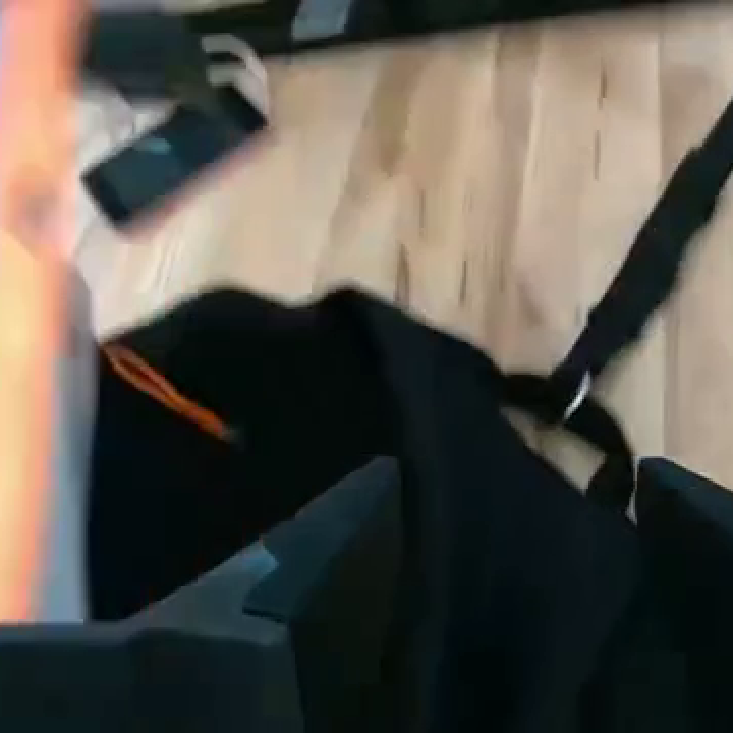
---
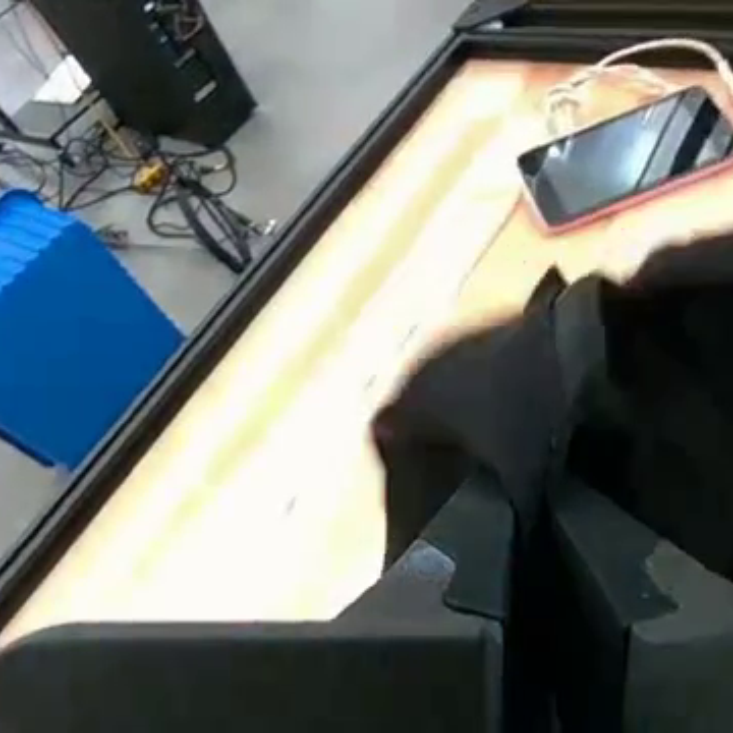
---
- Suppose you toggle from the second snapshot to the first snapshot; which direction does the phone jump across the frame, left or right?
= left
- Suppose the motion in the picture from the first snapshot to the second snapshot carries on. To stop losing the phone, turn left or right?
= right
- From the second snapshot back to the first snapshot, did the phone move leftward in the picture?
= yes
